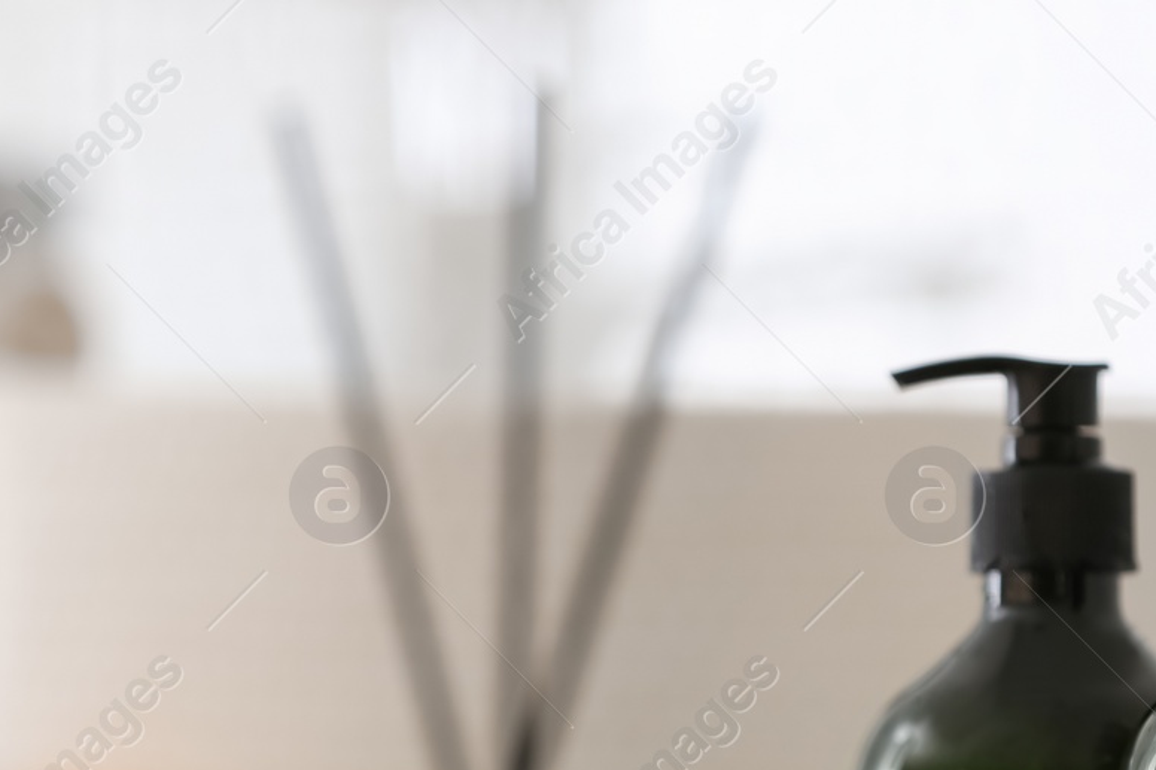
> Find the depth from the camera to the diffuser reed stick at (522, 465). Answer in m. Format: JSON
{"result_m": 0.852}
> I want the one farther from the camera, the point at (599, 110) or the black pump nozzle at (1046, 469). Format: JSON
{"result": "point at (599, 110)"}
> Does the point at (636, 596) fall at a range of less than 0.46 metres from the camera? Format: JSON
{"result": false}
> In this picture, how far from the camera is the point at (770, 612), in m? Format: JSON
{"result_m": 0.819}
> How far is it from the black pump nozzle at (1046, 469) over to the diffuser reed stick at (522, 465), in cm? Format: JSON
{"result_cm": 24.1}
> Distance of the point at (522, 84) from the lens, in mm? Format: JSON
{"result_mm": 918}
